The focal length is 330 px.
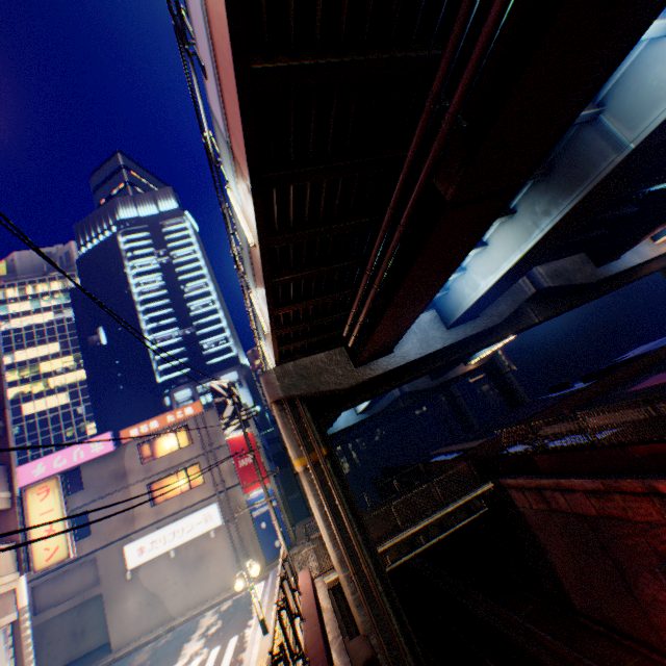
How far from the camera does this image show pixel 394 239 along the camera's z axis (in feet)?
26.3

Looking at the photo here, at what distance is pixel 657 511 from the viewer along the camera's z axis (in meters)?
9.88

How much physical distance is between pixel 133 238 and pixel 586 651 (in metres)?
76.0

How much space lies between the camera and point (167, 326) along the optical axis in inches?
2263

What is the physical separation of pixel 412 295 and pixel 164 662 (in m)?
19.3

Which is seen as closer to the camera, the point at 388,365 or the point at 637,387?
the point at 388,365

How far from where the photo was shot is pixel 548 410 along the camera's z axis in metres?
24.4

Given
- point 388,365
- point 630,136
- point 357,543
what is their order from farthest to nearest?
point 388,365
point 357,543
point 630,136

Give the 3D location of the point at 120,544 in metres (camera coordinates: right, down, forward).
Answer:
(-14.10, 14.03, 22.06)

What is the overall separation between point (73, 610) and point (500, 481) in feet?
100

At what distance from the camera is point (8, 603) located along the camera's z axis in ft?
40.8

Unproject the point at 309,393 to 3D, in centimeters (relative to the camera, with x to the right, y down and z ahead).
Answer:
(-108, 281, 1536)

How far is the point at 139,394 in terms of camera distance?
172 ft

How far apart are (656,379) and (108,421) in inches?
2479

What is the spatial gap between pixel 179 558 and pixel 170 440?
7835mm

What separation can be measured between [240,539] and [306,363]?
49.7 ft

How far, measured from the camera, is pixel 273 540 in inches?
949

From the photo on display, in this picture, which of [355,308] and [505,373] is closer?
[355,308]

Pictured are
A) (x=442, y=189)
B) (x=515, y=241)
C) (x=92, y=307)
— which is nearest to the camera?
(x=442, y=189)

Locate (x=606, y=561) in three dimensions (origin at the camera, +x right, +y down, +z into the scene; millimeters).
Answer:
(10158, 8494, 12383)

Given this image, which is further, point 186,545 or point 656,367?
point 656,367

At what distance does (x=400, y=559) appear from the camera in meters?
17.1

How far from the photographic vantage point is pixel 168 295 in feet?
196
